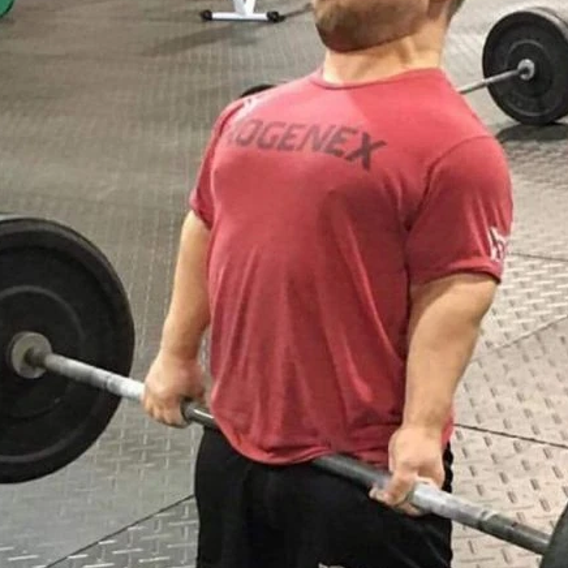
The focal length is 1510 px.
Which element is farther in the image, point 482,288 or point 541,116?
point 541,116

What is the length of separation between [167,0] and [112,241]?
4547 millimetres

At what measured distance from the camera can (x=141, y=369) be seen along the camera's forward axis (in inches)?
117

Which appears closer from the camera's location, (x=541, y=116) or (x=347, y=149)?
(x=347, y=149)

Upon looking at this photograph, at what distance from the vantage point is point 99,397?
2000 mm

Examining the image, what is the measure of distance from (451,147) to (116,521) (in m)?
1.17

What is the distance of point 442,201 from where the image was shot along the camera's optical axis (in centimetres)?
140

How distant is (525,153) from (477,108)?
0.68 metres

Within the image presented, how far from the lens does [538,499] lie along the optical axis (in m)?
2.28

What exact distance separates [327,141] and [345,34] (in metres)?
0.11

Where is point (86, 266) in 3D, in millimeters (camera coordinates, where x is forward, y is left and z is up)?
(1950, 254, 22)

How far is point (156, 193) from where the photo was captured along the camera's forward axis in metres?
4.24

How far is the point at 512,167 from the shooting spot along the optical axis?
4.22 metres

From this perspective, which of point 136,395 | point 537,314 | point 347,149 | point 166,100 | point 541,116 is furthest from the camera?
point 166,100

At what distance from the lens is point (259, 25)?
22.9 ft

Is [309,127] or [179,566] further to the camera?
[179,566]

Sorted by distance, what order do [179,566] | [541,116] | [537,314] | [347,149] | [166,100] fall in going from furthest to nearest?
[166,100], [541,116], [537,314], [179,566], [347,149]

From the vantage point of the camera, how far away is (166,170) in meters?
4.51

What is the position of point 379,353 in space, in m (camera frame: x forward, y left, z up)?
(1.46, -0.09, -0.07)

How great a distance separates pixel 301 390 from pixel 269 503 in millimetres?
124

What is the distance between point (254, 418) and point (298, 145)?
0.91 feet

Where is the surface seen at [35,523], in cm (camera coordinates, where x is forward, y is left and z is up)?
(239, 39, -38)

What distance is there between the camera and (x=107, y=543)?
7.55ft
